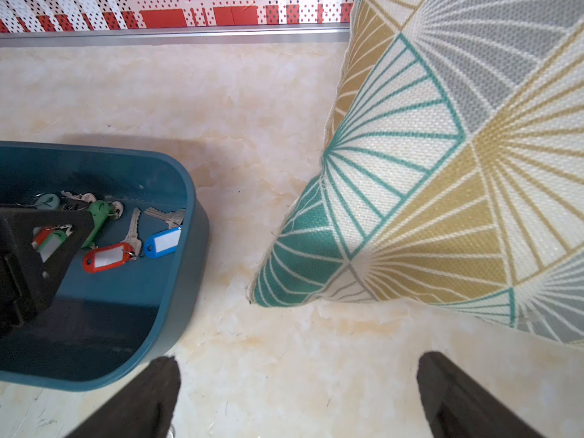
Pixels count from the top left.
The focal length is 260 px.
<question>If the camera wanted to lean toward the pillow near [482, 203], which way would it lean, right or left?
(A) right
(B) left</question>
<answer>A</answer>
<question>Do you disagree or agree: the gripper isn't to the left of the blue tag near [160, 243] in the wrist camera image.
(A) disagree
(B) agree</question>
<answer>B</answer>
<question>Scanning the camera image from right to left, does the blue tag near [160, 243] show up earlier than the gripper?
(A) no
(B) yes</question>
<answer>A</answer>
